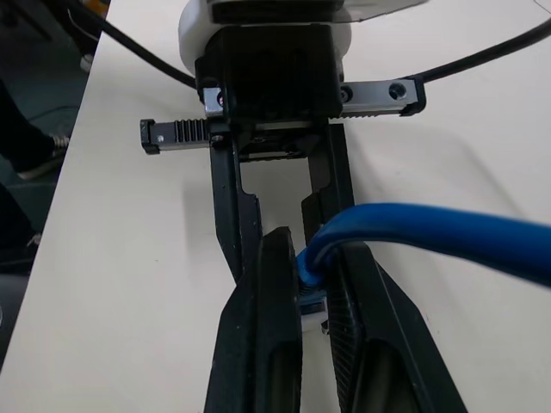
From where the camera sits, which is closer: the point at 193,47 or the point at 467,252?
the point at 467,252

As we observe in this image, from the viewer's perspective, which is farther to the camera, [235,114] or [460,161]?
[460,161]

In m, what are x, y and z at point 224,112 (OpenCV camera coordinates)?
(-0.015, -0.031, 0.111)

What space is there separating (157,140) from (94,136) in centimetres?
10.2

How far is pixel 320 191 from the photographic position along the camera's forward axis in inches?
4.96

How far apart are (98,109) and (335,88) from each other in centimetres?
17.3

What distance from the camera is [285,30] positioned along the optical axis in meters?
0.104

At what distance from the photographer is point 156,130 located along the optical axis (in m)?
0.130

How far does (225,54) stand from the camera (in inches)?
4.12

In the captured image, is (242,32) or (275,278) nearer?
(275,278)

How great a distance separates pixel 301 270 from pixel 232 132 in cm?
5.6

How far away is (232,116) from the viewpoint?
10.7 cm

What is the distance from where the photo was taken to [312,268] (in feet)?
0.257

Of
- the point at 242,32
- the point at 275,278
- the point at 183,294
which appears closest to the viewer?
the point at 275,278

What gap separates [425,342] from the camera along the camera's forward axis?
60 mm

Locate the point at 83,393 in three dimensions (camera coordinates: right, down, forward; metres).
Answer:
(-0.072, 0.072, 0.129)

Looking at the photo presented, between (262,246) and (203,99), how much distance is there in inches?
2.41

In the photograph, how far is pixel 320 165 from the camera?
13.0 centimetres

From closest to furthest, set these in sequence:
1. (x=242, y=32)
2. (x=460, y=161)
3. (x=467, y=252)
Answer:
(x=467, y=252), (x=242, y=32), (x=460, y=161)

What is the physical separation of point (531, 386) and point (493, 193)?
0.312ft

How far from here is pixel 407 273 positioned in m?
0.154

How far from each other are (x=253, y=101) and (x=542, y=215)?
6.53 inches

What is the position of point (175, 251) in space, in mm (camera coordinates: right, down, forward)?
(-45, 21, 161)
